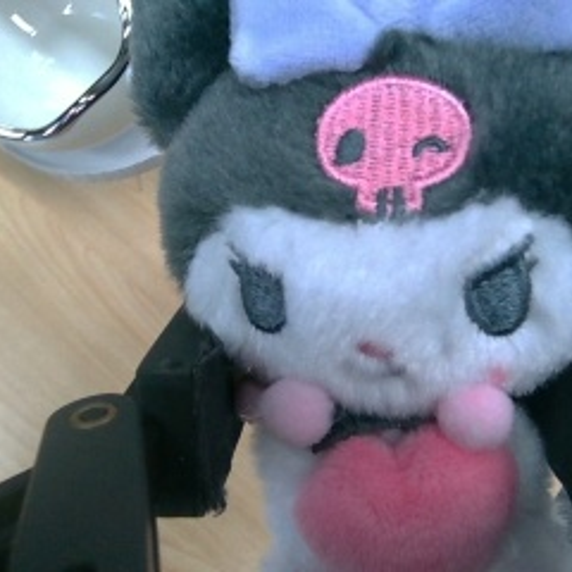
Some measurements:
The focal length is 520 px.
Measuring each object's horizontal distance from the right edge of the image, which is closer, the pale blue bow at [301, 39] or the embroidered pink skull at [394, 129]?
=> the embroidered pink skull
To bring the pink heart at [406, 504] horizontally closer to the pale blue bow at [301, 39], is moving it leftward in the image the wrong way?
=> no
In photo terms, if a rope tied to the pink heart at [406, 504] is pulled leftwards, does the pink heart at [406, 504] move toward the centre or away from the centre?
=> toward the centre
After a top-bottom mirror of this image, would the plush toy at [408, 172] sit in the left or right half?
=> right
